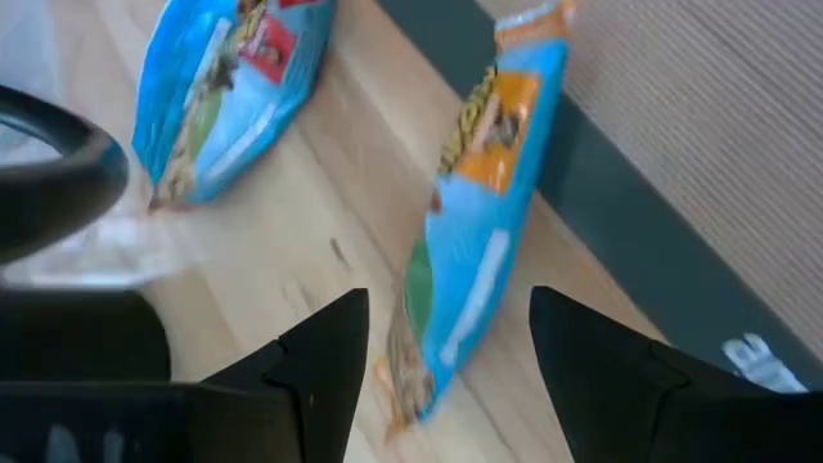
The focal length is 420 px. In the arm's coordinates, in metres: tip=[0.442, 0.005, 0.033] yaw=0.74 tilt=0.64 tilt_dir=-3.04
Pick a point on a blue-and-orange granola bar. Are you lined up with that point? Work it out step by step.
Blue-and-orange granola bar: at (473, 246)
Spot straight below the gripper: (470, 302)
Error right in the picture ≈ 0.003 m
Error up in the picture ≈ 0.016 m
Picture right, in the arm's axes = (cos(yaw), sin(yaw)) = (cos(0.74), sin(0.74)) = (0.738, 0.674)
Picture up, in the arm's axes = (-sin(yaw), cos(yaw)) = (-0.674, 0.738)
Move = error right * picture right + error up * picture up = 0.003 * (0.738, 0.674) + 0.016 * (-0.674, 0.738) = (-0.009, 0.014) m
Target = tip + move = (0.442, 0.005) + (-0.009, 0.014) = (0.433, 0.019) m
Length of the move = sqrt((-0.009)^2 + 0.014^2) = 0.017 m
Lined up (within 0.02 m)? 0.017 < 0.02, so yes
